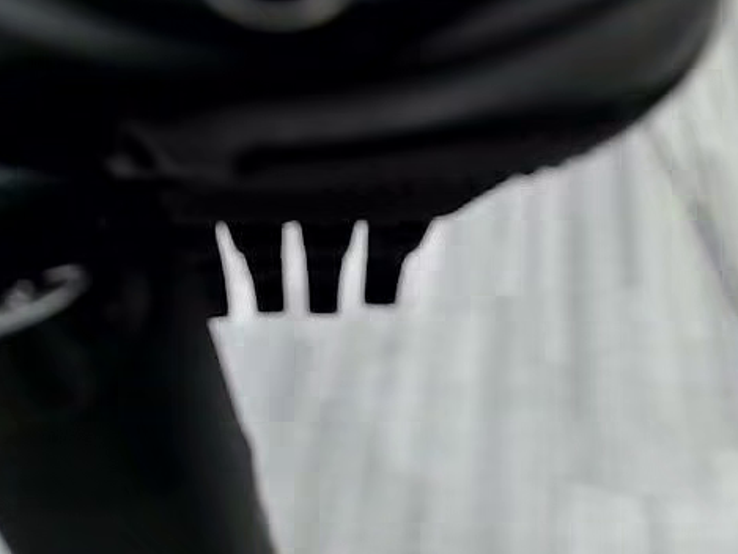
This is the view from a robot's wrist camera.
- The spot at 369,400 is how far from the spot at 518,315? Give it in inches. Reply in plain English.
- The spot at 518,315 and the spot at 369,400 are 10.4 inches apart.
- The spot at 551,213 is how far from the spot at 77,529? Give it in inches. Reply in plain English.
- The spot at 77,529 and the spot at 551,213 are 33.5 inches apart.
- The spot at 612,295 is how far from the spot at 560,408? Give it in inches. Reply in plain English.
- The spot at 560,408 and the spot at 612,295 are 8.2 inches apart.
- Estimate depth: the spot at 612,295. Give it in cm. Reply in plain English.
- In this image, the depth of the spot at 612,295 is roughly 76.8 centimeters.
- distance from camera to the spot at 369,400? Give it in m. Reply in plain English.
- In this image, the depth of the spot at 369,400 is roughly 0.670 meters.
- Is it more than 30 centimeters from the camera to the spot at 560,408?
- Yes
